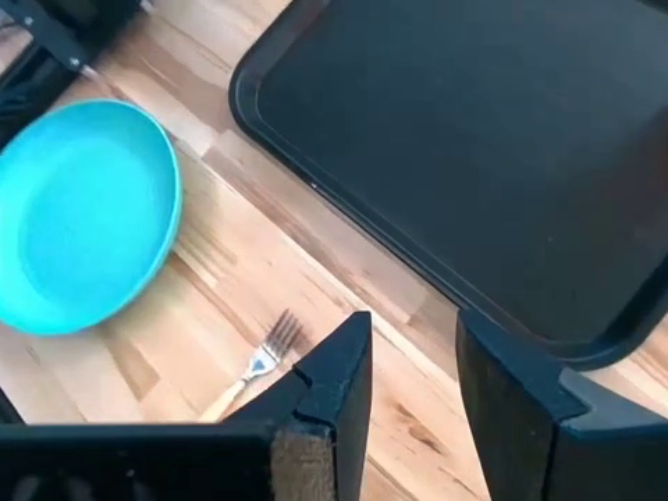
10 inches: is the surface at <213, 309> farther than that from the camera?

Yes.

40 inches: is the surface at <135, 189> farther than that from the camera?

No.

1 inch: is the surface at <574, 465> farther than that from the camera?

Yes.

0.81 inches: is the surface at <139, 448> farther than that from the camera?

Yes.

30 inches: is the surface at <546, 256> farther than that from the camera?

No.

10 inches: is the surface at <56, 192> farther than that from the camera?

Yes.

